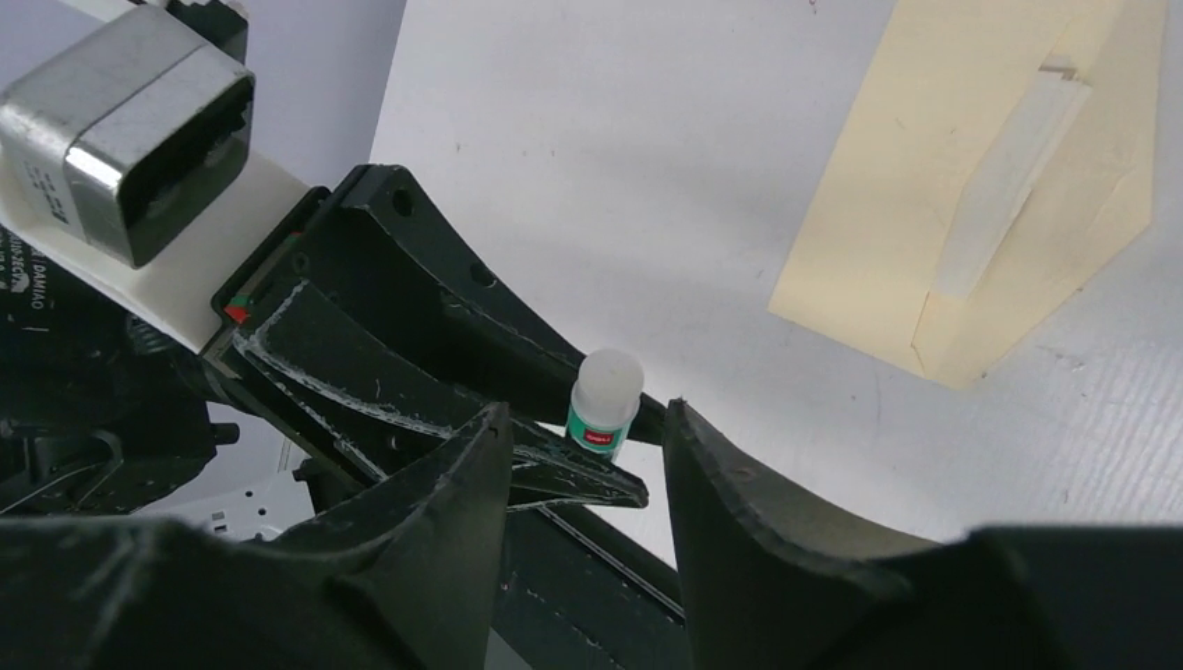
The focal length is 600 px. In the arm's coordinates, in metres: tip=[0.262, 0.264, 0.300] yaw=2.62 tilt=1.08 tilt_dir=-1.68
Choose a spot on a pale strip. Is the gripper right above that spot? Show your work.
Pale strip: at (1006, 180)
Going straight down, the gripper lands at: (627, 409)
Error right in the image ~ 0.078 m
Error up in the image ~ 0.117 m
Image right, in the arm's axes = (cos(yaw), sin(yaw)) = (cos(2.62), sin(2.62)) = (-0.867, 0.498)
Image up, in the arm's axes = (-sin(yaw), cos(yaw)) = (-0.498, -0.867)
Move = error right * image right + error up * image up = 0.078 * (-0.867, 0.498) + 0.117 * (-0.498, -0.867) = (-0.126, -0.063) m
New position = tip + move = (0.262, 0.264) + (-0.126, -0.063) = (0.136, 0.201) m
Length of the move = sqrt((-0.126)**2 + (-0.063)**2) = 0.141 m
Lined up (within 0.02 m)? 0.141 >= 0.02, so no
